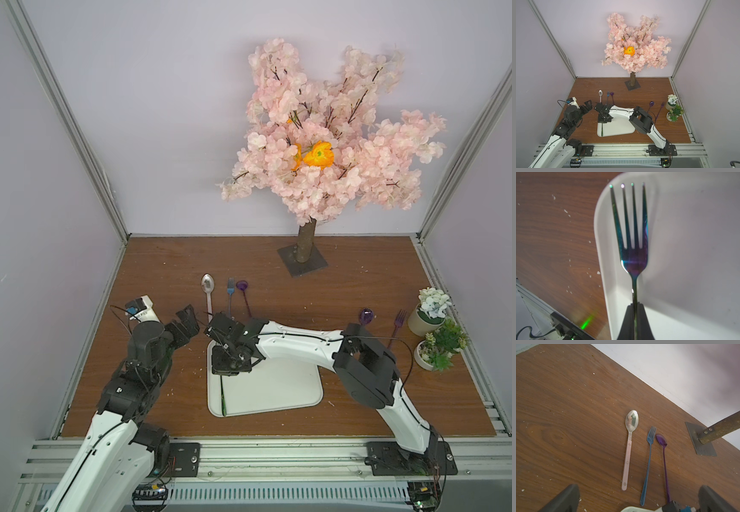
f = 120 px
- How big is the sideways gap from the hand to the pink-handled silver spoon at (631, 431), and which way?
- Relative to the jaws, the side-to-side position of the pink-handled silver spoon at (631, 431) is 1.9 centimetres to the left.
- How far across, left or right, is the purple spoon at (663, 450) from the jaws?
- The sideways correction needed to align the end effector with the purple spoon at (663, 450) is 8.6 centimetres to the right.
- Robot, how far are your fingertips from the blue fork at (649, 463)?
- The gap between the jaw tips and the blue fork at (649, 463) is about 27.7 centimetres.
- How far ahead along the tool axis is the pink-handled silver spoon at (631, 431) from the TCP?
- To be level with the pink-handled silver spoon at (631, 431), the gripper must still advance 25.6 centimetres.
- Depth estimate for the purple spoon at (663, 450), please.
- The distance between the lens and the purple spoon at (663, 450) is 41.3 centimetres.
